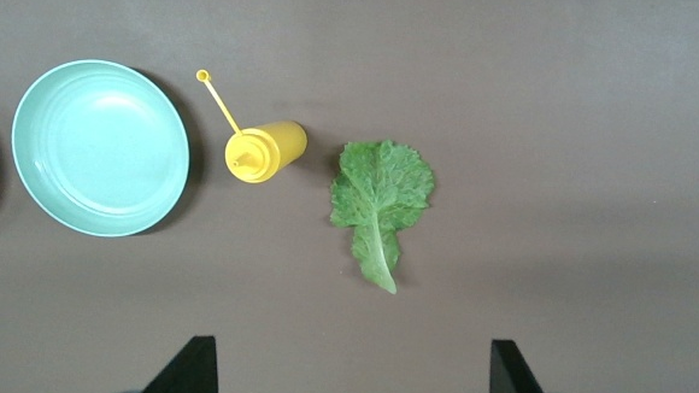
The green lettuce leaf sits 0.53 metres from the camera.
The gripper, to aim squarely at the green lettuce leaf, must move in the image up.
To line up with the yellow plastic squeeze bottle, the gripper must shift left.
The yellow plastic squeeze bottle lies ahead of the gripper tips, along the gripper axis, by 0.23 metres.
